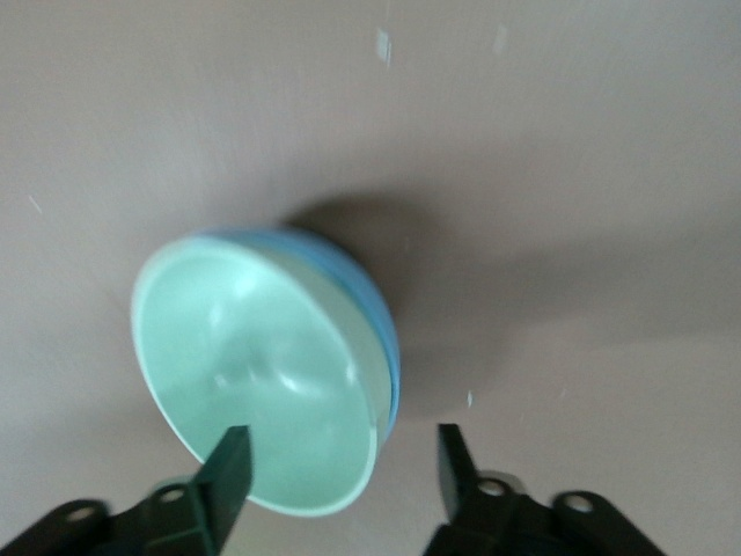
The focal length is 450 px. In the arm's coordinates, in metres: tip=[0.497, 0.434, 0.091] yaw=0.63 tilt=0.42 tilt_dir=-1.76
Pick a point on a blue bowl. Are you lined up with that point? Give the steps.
Blue bowl: at (380, 315)
Spot straight below the gripper: (404, 326)
Offset right in the image ≈ -0.002 m
Offset up in the image ≈ 0.026 m
Image right, in the arm's axes = (cos(yaw), sin(yaw)) = (cos(0.63), sin(0.63)) = (0.808, 0.589)
Image up, in the arm's axes = (-sin(yaw), cos(yaw)) = (-0.589, 0.808)
Move = offset right × image right + offset up × image up = -0.002 × (0.808, 0.589) + 0.026 × (-0.589, 0.808) = (-0.017, 0.020) m
Goal = tip + move = (0.497, 0.434) + (-0.017, 0.020) = (0.480, 0.454) m
Length of the move = √((-0.017)² + 0.020²) = 0.026 m
Lined up (within 0.02 m)? 0.026 ≥ 0.02, so no
